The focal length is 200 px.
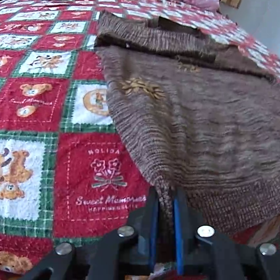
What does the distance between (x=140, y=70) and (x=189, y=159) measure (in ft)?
0.550

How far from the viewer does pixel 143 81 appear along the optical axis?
26.2 centimetres

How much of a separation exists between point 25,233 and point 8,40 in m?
0.368

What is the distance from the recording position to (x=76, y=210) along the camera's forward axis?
13.7 centimetres

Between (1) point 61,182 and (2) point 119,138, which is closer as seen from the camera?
(1) point 61,182

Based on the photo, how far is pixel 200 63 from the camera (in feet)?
1.163

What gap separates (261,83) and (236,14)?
6.566 feet

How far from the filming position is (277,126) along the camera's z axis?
0.263m

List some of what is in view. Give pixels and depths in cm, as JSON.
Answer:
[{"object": "brown sweater", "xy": [204, 121], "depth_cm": 23.2}, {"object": "quilt", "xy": [7, 114], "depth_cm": 18.1}]

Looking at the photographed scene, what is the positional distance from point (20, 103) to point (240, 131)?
0.883ft

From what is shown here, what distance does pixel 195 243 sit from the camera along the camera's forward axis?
0.072 metres

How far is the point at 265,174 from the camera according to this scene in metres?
0.191

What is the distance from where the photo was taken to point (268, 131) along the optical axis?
24.9 centimetres

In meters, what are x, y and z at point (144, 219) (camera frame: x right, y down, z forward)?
(0.001, 0.037, 0.089)

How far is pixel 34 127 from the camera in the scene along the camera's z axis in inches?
7.03

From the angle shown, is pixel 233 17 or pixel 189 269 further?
pixel 233 17

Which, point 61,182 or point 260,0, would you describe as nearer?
point 61,182

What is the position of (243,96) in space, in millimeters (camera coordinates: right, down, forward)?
(175, -75, 305)
